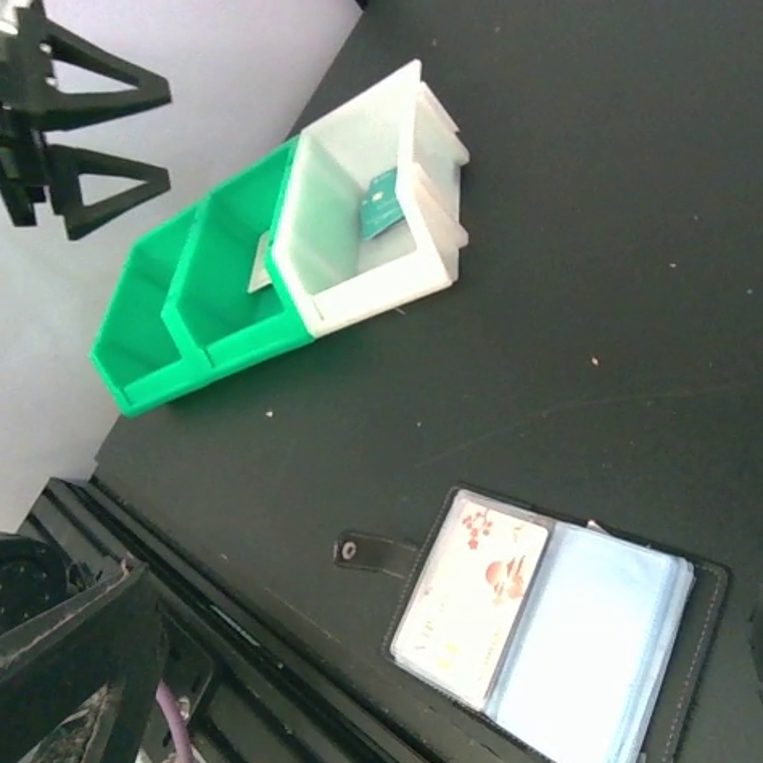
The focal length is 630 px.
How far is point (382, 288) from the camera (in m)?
0.428
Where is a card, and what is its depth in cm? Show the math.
Position in the image: (457, 620)
Opposite edges: (434, 683), (504, 506)
Span in the image = sqrt((504 - 434)^2 + (683 - 506)^2) = 190 px
Physical span: about 9.3 cm
Depth = focal length * physical span / span in the image = 630 * 9.3 / 190 = 30.8 cm
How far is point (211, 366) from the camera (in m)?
0.513
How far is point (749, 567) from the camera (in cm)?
26.0
